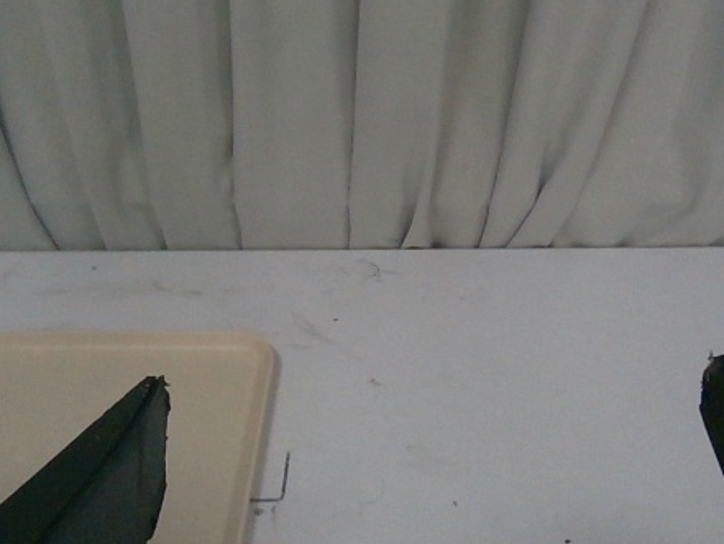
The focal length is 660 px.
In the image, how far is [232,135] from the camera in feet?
1.781

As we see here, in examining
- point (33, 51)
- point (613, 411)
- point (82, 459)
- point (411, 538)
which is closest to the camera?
point (82, 459)

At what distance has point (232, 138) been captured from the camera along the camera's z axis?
546 mm

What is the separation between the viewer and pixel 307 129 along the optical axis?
539 millimetres

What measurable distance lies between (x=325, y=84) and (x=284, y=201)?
0.120 m

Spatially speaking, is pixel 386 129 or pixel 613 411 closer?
pixel 613 411

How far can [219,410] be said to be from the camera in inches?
18.11

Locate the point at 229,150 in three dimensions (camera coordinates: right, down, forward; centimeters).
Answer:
(-11.4, -10.4, 55.3)

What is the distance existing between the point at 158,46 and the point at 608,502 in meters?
0.440

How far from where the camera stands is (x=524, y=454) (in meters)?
0.431

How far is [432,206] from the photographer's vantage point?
1.948ft

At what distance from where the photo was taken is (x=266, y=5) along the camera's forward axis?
0.470m

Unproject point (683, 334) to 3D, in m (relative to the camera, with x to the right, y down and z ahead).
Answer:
(0.261, 0.050, 0.534)

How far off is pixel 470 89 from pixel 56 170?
36.2 cm

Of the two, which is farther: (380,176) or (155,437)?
(380,176)

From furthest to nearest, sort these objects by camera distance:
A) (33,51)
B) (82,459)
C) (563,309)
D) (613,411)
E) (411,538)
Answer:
(563,309) > (33,51) > (613,411) > (411,538) > (82,459)

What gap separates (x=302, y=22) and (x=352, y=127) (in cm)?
9.6

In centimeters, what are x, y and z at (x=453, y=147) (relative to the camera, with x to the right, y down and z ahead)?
(7.8, -10.6, 55.1)

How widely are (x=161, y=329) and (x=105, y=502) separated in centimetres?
47.4

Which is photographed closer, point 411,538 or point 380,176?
point 411,538

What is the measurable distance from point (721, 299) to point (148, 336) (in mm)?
484

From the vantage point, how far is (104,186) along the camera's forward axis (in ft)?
1.867

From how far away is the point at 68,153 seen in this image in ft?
1.818
